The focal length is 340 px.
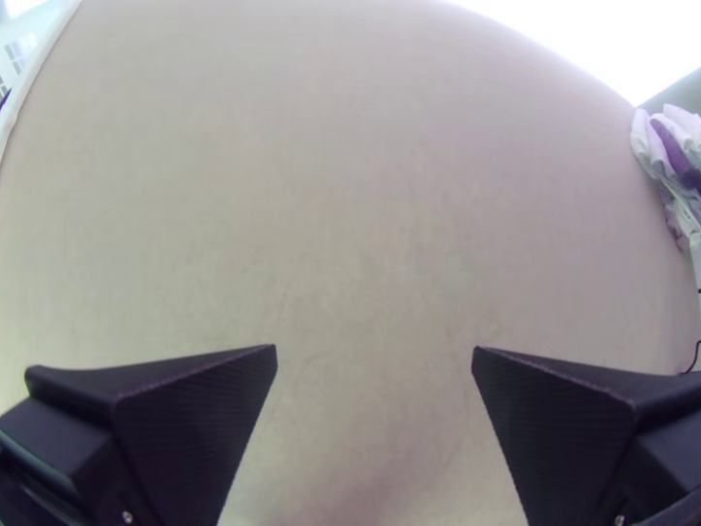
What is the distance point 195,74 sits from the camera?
0.790ft

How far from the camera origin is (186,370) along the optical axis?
63 millimetres

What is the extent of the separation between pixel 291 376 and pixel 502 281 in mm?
195

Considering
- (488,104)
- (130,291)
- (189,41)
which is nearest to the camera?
(130,291)

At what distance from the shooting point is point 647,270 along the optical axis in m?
0.380

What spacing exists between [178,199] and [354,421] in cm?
19.7

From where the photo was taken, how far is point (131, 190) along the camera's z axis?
0.671 ft

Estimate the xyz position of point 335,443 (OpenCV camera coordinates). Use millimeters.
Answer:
(-12, 121, 203)

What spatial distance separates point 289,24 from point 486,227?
288 millimetres

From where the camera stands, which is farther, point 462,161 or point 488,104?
point 488,104

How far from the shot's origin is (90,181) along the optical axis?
19.5cm

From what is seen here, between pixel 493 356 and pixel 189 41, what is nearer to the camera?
pixel 493 356

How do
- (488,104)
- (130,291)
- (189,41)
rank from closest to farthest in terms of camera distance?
(130,291), (189,41), (488,104)

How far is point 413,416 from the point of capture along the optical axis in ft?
0.731

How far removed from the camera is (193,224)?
0.700 feet

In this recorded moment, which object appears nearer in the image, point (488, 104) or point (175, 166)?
point (175, 166)

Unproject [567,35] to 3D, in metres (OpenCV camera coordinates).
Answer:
(0.542, -0.594, 0.579)

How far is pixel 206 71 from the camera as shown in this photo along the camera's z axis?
0.803 ft

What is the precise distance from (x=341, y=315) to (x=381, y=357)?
41 millimetres

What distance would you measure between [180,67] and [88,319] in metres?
0.224

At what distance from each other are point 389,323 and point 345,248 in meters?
0.062

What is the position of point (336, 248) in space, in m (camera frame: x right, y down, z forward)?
(-0.010, -0.010, 0.238)

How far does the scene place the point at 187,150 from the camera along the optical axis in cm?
22.4
